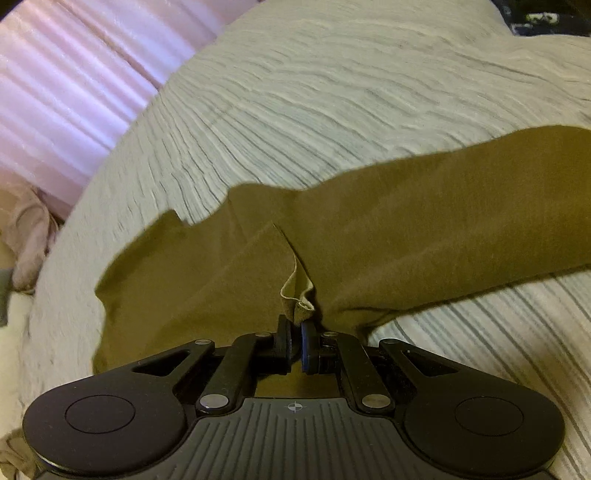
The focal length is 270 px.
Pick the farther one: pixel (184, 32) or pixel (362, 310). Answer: Pixel (184, 32)
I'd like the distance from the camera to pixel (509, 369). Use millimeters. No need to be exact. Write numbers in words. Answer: Ninety-five millimetres
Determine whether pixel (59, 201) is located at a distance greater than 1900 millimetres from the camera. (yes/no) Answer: No
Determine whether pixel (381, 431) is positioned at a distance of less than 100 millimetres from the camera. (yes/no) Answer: Yes
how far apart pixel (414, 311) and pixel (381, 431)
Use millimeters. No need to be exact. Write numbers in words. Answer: Ninety-one millimetres
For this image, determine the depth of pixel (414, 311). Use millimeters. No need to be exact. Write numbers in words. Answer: One hundred twenty-six millimetres
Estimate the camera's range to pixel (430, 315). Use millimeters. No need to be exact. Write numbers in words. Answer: One hundred twenty-seven millimetres
